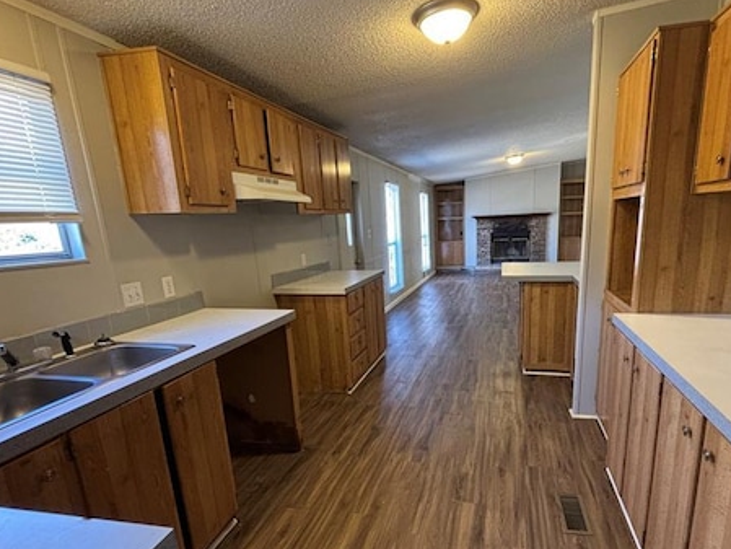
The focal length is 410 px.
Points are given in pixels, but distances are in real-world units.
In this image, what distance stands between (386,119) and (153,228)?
2556 millimetres

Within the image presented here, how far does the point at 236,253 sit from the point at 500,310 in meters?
4.28

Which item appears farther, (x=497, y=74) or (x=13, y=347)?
(x=497, y=74)

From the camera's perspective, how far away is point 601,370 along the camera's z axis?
8.07 feet

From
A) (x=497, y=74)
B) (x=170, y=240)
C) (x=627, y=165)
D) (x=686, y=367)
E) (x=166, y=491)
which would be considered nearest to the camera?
(x=686, y=367)

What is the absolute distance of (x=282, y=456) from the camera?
2.65 meters

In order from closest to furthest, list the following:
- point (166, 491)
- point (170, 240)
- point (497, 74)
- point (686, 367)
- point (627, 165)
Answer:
point (686, 367), point (166, 491), point (627, 165), point (170, 240), point (497, 74)

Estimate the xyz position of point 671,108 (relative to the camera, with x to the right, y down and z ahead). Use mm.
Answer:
(1392, -746, 1789)

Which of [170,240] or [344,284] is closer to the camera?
[170,240]

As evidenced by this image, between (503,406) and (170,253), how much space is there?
8.15 ft

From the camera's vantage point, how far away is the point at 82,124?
2.19 meters

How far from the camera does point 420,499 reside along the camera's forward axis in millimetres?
2057

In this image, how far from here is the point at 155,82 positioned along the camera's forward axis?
2230 mm

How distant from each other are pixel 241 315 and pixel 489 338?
321 cm

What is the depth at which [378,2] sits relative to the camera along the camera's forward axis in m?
2.08

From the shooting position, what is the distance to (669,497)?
121 centimetres

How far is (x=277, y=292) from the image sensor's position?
138 inches

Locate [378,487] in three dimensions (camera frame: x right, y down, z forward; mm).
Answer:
(81, 1197, 2198)

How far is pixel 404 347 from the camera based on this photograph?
4708mm

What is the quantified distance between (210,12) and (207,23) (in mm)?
118

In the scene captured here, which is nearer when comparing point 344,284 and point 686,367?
point 686,367

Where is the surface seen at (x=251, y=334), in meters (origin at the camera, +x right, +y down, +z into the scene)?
(-0.55, 0.32, 2.16)

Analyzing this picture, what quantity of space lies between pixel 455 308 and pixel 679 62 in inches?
195
